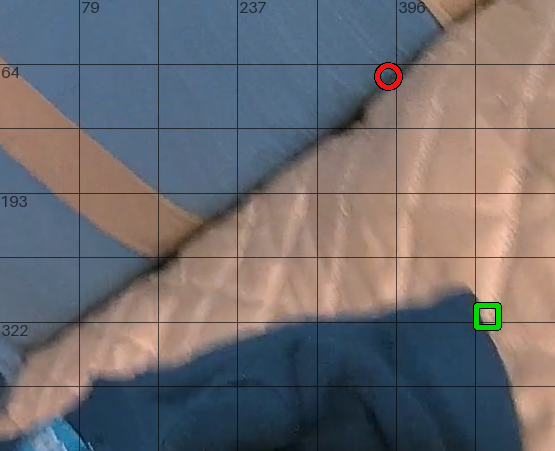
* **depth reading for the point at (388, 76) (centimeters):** 31.1
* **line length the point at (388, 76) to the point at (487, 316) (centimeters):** 14.7
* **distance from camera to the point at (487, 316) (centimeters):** 21.2
